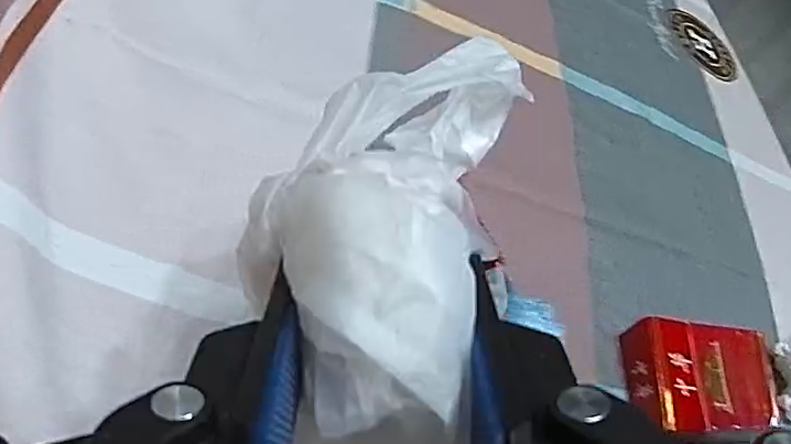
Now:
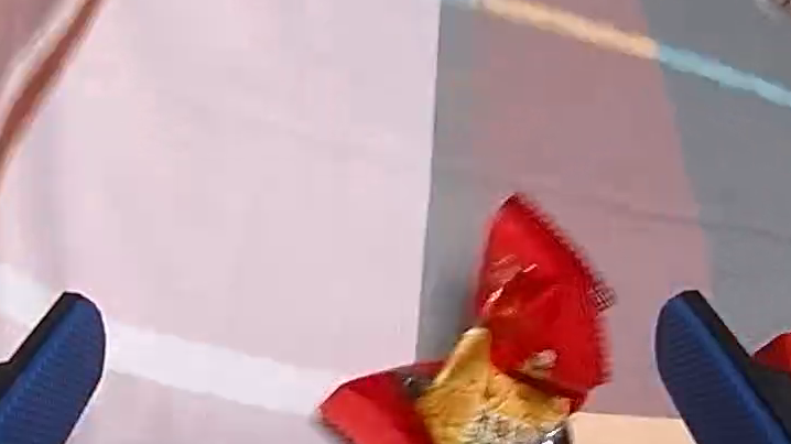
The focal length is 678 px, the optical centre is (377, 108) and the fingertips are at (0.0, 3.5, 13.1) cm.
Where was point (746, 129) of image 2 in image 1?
[636, 149]
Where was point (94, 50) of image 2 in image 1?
[78, 3]
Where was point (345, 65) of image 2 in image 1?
[292, 48]
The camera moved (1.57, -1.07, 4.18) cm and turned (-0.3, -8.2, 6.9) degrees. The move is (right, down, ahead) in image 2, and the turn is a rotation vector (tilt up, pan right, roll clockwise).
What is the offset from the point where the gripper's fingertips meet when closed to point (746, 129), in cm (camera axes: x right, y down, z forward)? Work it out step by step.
Match in image 1: (636, 149)
Lens distortion: too large to triangulate
Depth ≈ 31.7 cm
Right of the camera ≈ 19.3 cm
Down from the camera ≈ 1.1 cm
From the fingertips = (right, down, depth) − fingertips = (19.3, 1.1, 31.7) − (0.0, 3.5, 13.1) = (19.3, -2.4, 18.6) cm
If I closed now, would that point be between the fingertips? no
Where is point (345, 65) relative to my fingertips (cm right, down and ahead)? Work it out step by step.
Match in image 1: (292, 48)
Lens distortion: small
With the camera's turn undone = (292, 48) rotated by (0.3, 8.2, -6.9) degrees = (382, 50)
Parallax in x = 382 − 345 = 37 px
Pixels from centre = 382 − 377 = 5 px
Depth = (focal length × move right − pixels from centre × move ahead) / parallax = (678 × 1.57 − 5 × 4.18) / 37 = (1064.46 − 20.9) / 37 = 1043.56 / 37 = 28.2 cm
Right of the camera = (x − centre x) × depth / focal length = (345 − 377) × 28.2 / 678 = -1.3 cm
Down from the camera = (y − centre y) × depth / focal length = (65 − 108) × 28.2 / 678 = -1.8 cm
From the fingertips = (right, down, depth) − fingertips = (-1.3, -1.8, 28.2) − (0.0, 3.5, 13.1) = (-1.3, -5.3, 15.1) cm
If I closed now, would that point be between the fingertips? no
